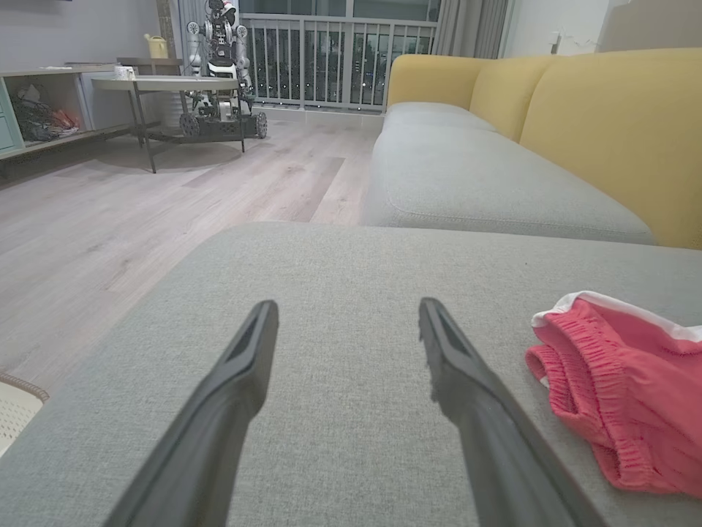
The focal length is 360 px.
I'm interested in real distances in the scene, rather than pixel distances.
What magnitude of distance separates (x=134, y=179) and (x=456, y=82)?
2293 mm

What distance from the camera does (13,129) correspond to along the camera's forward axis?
164.0 centimetres

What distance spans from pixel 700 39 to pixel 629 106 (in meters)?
0.511

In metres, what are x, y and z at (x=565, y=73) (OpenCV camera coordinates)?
(0.767, -0.680, 1.256)

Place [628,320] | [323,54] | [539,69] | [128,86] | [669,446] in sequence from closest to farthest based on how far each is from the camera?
[669,446], [628,320], [539,69], [128,86], [323,54]

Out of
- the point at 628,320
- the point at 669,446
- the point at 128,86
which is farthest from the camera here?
the point at 128,86

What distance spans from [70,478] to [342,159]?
2399 mm

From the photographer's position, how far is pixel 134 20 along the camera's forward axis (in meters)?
2.761

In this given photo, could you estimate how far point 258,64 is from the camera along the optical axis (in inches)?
154.98

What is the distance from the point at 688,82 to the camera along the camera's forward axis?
701 millimetres

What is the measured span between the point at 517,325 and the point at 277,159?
227.5 cm

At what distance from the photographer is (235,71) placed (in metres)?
2.706

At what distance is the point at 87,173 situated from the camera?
1912 millimetres

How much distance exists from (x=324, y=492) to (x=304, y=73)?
437.5 centimetres

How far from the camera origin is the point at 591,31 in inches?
65.25

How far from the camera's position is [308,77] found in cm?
393.6

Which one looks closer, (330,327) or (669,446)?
(669,446)

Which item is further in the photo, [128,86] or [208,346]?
[128,86]

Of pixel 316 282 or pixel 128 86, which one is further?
pixel 128 86

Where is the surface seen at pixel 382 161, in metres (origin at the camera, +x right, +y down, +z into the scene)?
(0.092, -0.302, 1.059)

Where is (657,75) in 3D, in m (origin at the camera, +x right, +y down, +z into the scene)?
(0.707, -0.432, 0.794)

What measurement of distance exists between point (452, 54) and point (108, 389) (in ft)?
13.276

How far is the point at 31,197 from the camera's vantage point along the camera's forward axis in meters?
1.576
